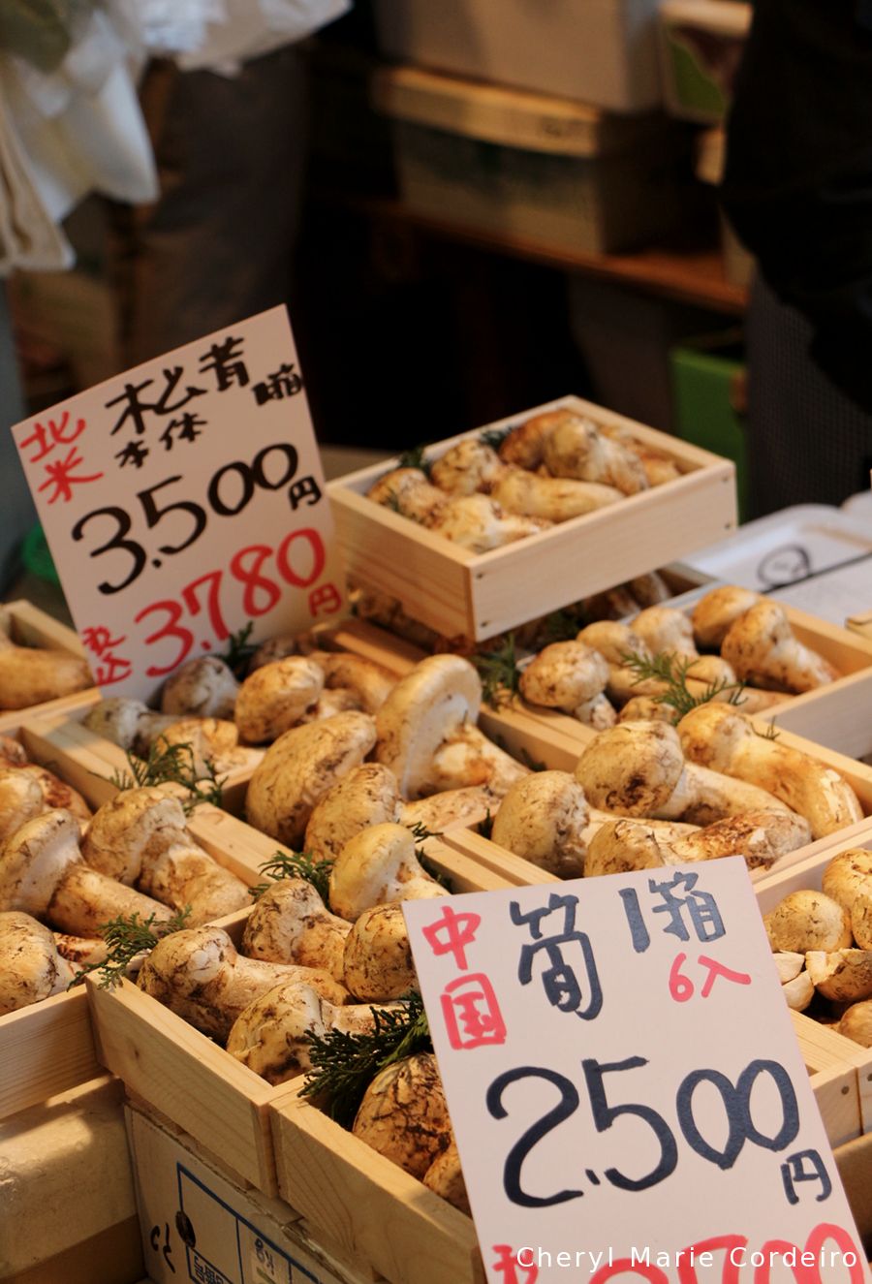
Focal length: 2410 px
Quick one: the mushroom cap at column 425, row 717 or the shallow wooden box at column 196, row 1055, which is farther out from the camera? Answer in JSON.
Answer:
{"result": "mushroom cap"}
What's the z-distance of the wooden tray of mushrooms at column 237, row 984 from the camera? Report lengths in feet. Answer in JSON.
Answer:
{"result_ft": 4.2}
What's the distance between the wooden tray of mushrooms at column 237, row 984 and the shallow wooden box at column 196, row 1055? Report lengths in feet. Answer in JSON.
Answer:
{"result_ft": 0.2}
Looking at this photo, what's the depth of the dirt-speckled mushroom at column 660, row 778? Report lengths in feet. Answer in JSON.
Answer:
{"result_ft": 4.5}
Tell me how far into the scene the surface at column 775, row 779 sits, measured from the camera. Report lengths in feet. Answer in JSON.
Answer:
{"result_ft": 4.7}
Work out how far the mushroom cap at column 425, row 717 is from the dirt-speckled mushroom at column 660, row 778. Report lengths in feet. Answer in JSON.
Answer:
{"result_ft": 0.5}
